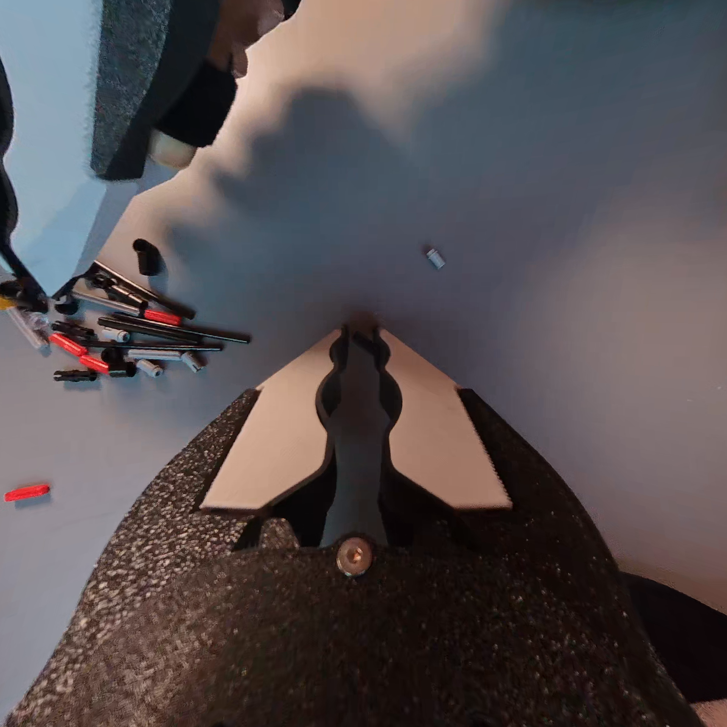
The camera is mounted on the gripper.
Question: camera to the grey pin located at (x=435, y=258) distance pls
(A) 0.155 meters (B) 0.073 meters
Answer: A

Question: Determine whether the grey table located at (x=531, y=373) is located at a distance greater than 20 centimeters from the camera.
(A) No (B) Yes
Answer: A

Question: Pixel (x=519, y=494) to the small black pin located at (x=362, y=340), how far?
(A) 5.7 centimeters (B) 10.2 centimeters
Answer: B

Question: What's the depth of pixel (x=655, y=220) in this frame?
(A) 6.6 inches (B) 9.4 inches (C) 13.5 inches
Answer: A

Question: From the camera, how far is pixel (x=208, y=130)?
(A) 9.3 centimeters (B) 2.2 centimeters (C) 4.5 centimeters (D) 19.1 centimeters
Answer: A

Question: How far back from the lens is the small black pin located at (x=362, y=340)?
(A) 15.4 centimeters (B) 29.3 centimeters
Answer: A

